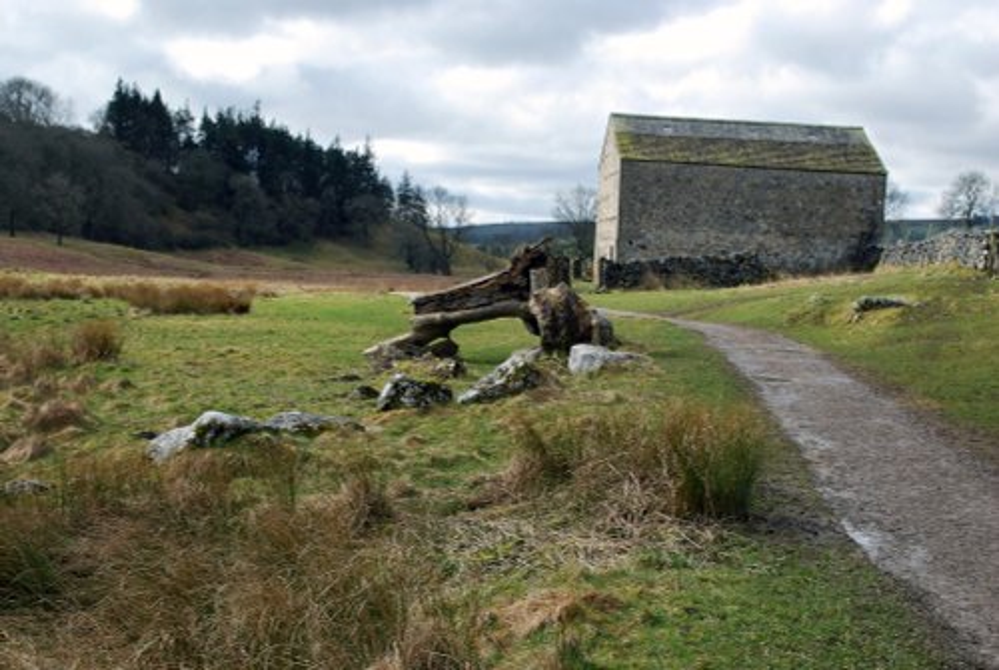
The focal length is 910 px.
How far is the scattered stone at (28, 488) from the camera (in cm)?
720.7
